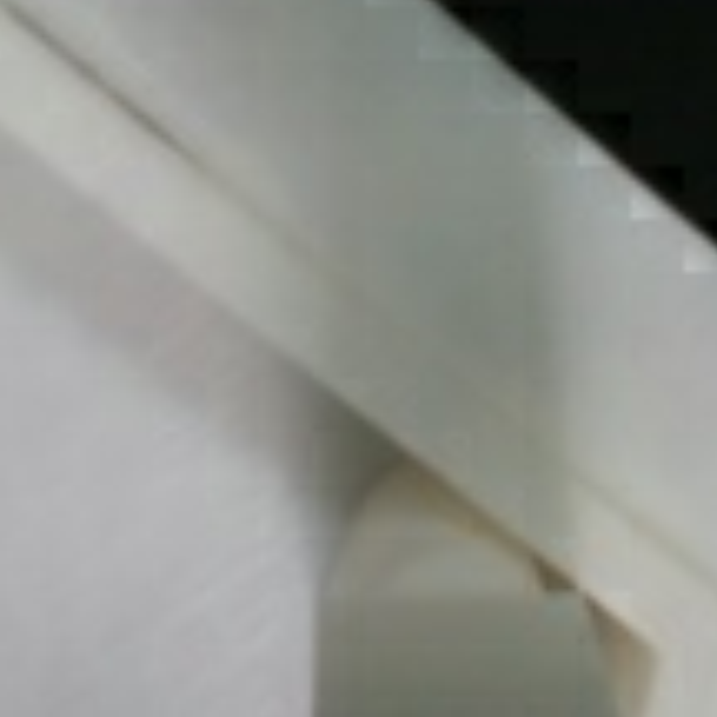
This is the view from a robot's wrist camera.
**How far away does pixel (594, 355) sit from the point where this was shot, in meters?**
Approx. 0.119 m

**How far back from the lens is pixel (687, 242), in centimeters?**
Approx. 11.8 cm

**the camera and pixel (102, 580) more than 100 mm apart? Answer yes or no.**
Yes

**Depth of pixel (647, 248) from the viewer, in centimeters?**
Approx. 11.8 cm

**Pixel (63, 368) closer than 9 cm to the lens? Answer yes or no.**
No

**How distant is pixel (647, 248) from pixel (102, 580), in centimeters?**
Approx. 7.8 cm

